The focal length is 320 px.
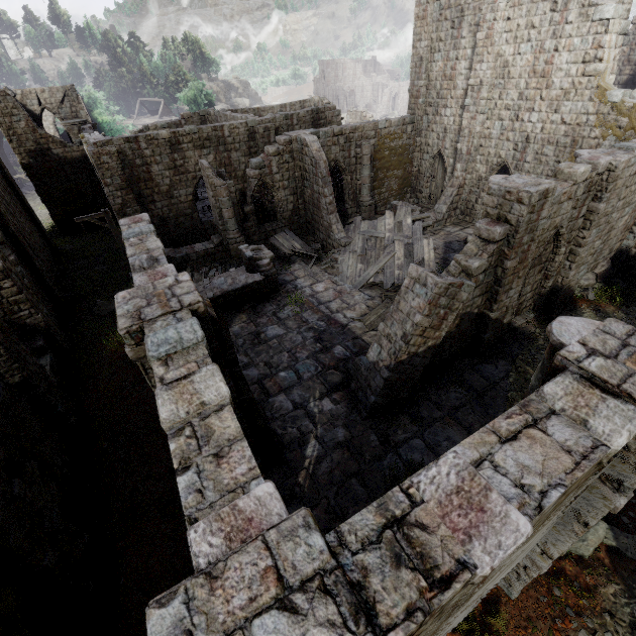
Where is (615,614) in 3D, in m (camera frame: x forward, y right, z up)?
(6.28, 5.82, -5.79)

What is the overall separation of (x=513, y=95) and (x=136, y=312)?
21.5 meters

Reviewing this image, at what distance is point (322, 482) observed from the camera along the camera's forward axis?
8.84 meters

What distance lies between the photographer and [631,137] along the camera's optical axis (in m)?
13.9

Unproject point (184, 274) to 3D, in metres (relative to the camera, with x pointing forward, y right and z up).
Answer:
(6.15, -2.54, 0.83)

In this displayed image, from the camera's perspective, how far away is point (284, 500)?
8.54 metres

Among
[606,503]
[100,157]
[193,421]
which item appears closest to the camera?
[193,421]

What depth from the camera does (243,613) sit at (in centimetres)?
221

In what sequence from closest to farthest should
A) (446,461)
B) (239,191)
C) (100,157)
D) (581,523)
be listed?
(446,461), (581,523), (100,157), (239,191)

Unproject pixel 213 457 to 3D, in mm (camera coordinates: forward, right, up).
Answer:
(3179, -1024, -1373)

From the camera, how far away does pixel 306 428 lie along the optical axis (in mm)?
10190

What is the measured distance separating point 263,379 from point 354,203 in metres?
16.3

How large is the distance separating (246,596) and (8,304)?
14.7 metres

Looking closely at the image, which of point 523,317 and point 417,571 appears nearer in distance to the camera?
point 417,571

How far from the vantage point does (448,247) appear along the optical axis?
63.3ft

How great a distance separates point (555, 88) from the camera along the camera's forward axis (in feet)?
51.0

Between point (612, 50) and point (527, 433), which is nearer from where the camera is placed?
point (527, 433)

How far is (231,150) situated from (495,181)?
690 inches

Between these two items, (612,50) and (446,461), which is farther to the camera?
(612,50)

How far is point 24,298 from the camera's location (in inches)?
476

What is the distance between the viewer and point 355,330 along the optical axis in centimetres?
1385

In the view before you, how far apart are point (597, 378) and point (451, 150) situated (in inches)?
877

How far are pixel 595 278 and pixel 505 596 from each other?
14.2m
